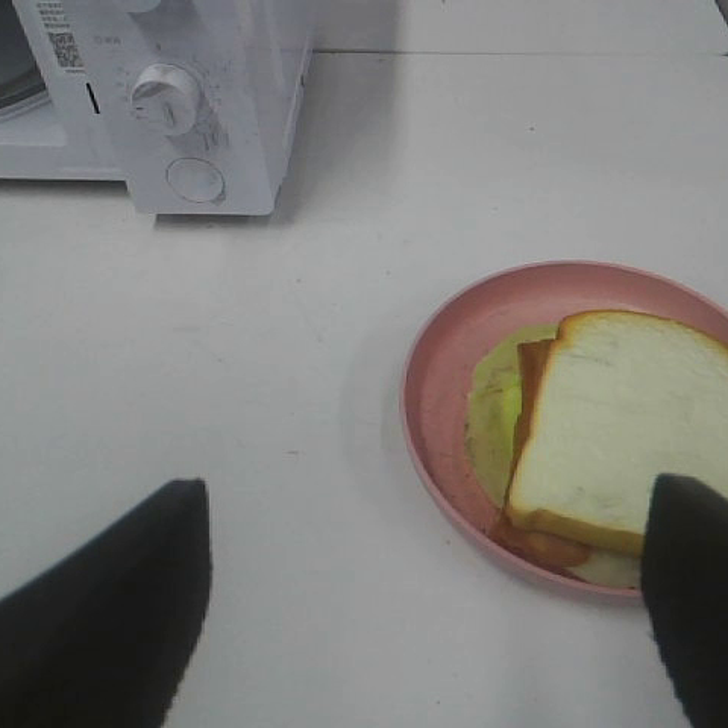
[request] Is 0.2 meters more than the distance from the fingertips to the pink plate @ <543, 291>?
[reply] no
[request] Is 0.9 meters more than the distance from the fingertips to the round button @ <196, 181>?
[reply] yes
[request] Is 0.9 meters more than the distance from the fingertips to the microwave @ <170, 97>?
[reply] yes
